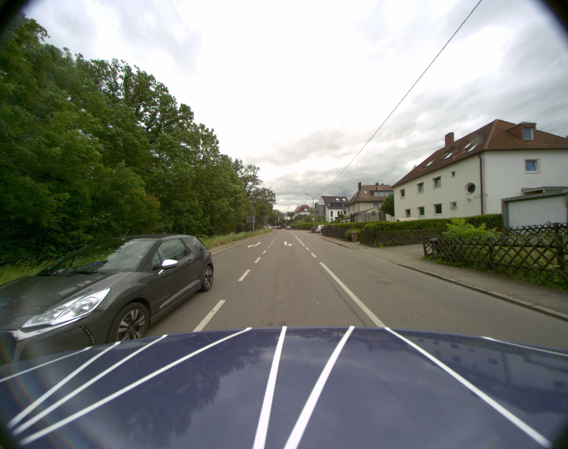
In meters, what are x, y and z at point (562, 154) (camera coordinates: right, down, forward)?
(22.16, -5.74, 15.93)

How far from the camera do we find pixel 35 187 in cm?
720

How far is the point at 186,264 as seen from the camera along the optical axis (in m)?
4.23

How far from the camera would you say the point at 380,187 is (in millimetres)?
47335

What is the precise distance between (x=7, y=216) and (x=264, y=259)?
32.8 ft

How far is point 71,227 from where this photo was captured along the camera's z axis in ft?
32.4

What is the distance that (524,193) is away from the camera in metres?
15.8

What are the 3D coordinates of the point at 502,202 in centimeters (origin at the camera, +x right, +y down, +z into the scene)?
(1454, -165, 1332)

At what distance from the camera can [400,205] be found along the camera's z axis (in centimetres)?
2789

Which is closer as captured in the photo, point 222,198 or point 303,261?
point 303,261

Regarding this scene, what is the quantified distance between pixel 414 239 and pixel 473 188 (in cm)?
956

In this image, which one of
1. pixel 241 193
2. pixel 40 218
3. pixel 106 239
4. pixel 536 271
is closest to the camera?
pixel 536 271

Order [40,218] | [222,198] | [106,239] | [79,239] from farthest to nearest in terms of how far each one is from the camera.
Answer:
1. [222,198]
2. [106,239]
3. [79,239]
4. [40,218]

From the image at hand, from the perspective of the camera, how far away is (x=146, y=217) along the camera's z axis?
13283 mm

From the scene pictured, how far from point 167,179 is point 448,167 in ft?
90.2

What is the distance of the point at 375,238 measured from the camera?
45.7 ft

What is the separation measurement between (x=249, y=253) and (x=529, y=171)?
937 inches

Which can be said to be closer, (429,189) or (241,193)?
(429,189)

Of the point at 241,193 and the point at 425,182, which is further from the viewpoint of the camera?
the point at 241,193

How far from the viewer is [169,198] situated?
1948cm

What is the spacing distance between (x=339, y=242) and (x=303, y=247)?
4765 millimetres

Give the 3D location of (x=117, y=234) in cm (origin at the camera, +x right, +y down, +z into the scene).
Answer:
(-1041, 49, 1238)

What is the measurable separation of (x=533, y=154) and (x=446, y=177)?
552 centimetres
